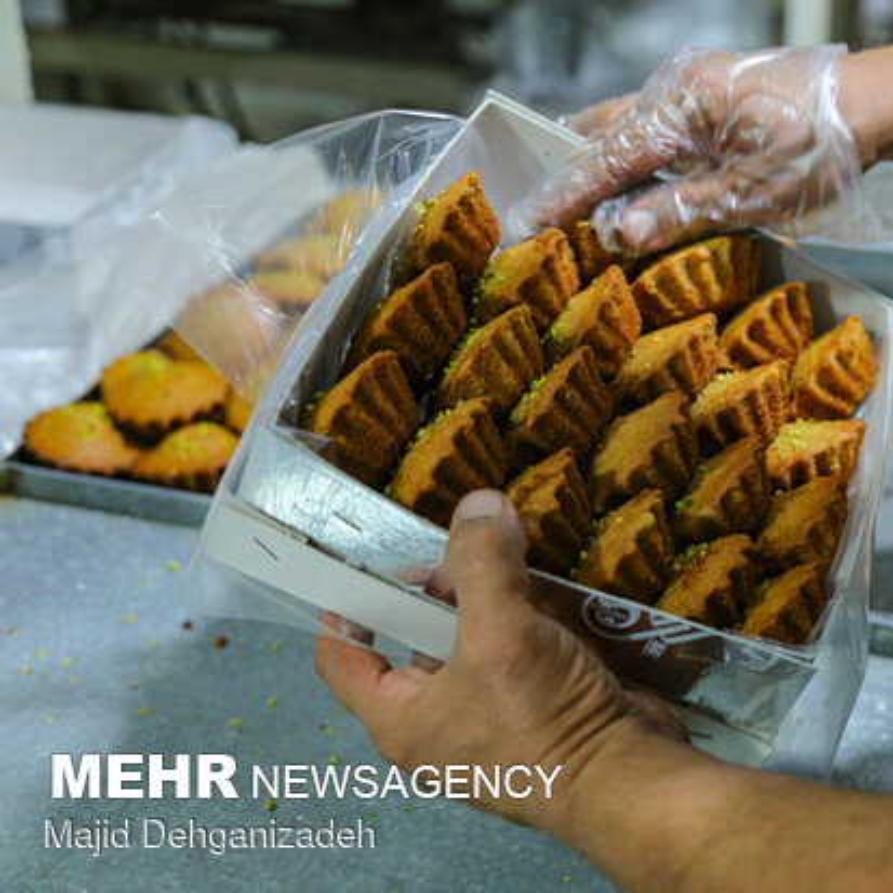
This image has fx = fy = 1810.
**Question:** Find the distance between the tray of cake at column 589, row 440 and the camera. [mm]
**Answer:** 647 millimeters

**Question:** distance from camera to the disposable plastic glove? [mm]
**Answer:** 733 millimeters

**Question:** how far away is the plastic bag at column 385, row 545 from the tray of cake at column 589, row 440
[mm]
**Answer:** 100 millimeters

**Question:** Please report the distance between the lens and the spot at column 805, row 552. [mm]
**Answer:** 627 millimeters

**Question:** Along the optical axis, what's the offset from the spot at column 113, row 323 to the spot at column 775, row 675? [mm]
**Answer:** -329 millimeters

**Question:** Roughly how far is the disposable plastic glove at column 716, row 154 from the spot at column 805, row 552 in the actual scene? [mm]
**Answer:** 189 millimeters

